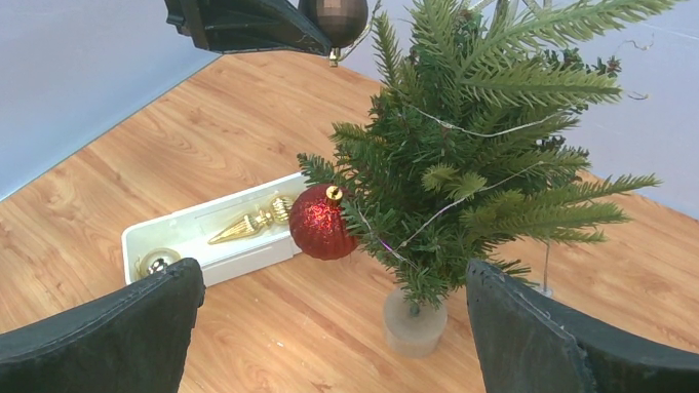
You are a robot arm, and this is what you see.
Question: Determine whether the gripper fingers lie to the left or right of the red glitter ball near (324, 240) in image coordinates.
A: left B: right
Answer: B

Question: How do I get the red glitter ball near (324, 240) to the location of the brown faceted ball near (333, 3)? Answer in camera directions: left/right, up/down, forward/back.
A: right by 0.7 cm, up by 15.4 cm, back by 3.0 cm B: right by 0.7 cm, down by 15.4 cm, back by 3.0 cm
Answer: A

